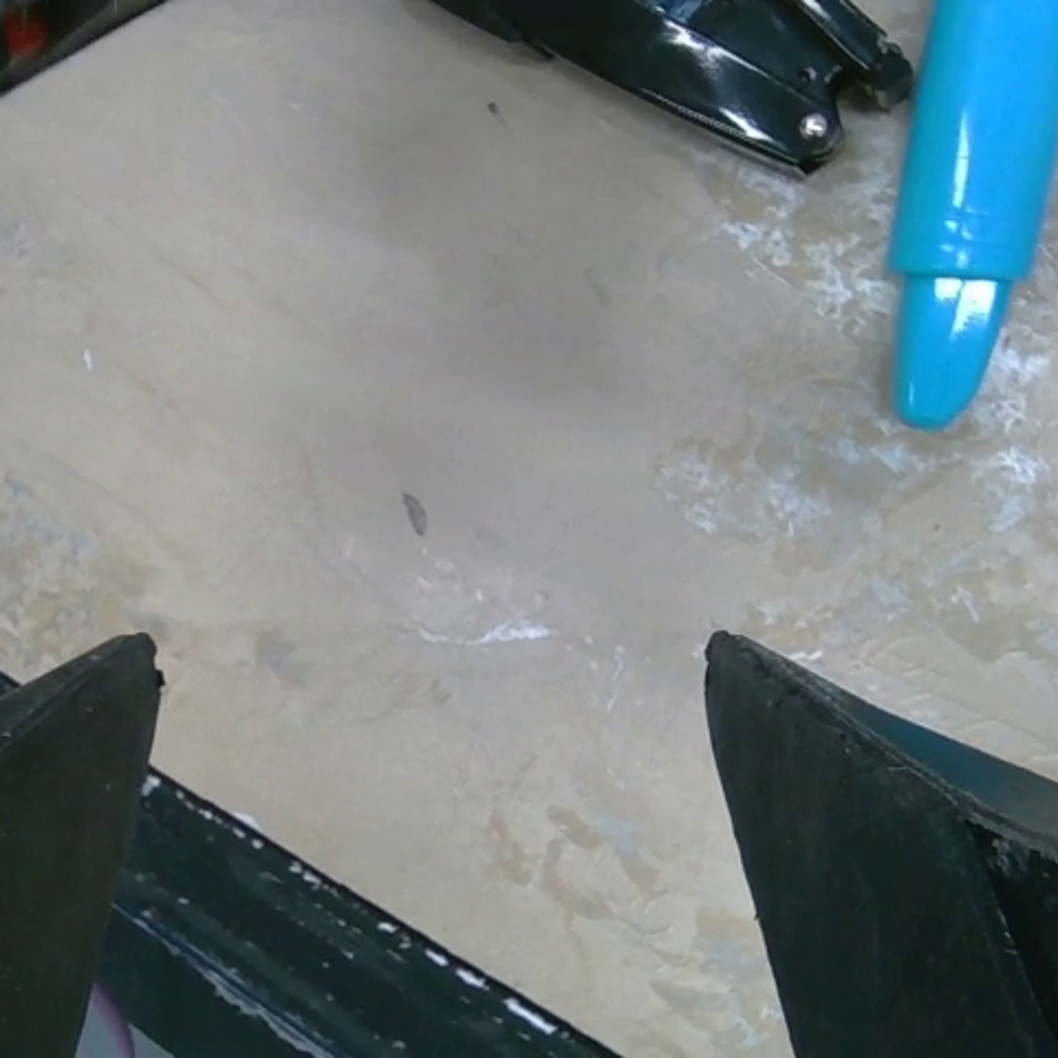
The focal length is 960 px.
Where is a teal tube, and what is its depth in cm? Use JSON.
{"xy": [1003, 54], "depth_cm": 20.5}
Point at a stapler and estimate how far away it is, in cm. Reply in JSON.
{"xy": [743, 65], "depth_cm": 23.9}
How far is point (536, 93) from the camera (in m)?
0.278
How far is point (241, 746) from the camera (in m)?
0.360
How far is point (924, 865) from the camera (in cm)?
8.2
